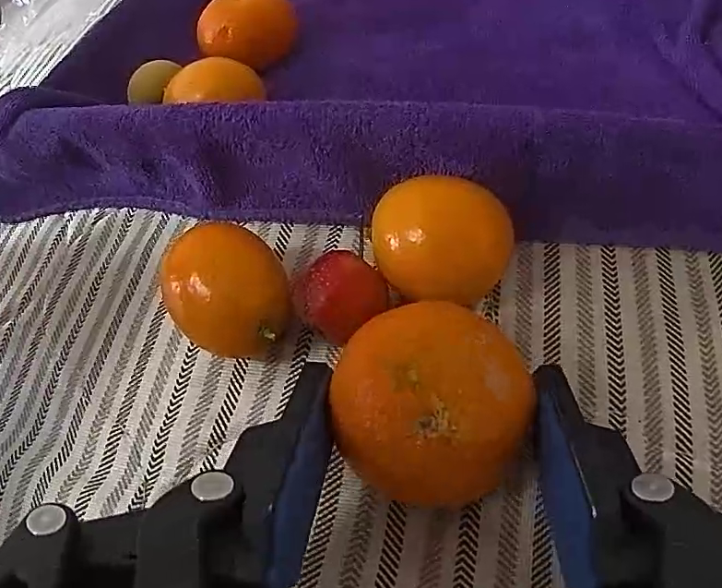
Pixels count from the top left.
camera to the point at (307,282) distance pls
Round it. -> about 13 cm
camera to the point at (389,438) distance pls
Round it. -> about 10 cm
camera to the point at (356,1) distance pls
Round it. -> about 23 cm
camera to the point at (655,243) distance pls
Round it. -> about 14 cm
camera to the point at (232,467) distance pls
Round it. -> about 9 cm
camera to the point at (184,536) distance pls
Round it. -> about 7 cm
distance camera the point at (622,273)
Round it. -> about 14 cm
